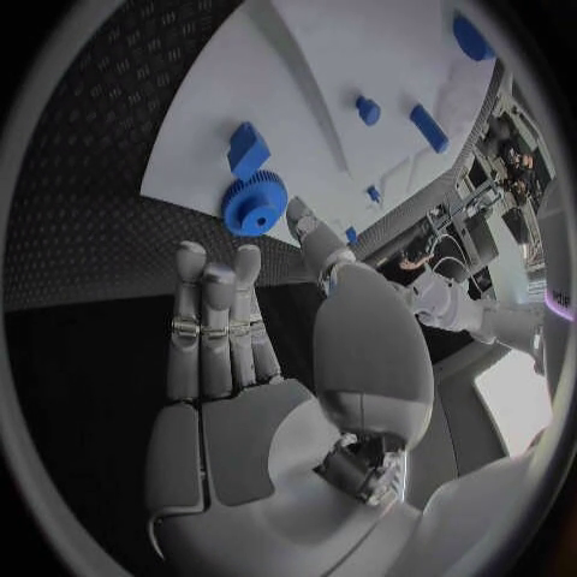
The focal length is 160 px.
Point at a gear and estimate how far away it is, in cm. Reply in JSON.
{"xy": [253, 206], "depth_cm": 12.2}
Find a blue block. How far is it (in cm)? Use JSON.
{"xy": [247, 148], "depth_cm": 7.3}
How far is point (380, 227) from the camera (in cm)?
40.1
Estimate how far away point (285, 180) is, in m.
0.14
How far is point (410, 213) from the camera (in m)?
0.40
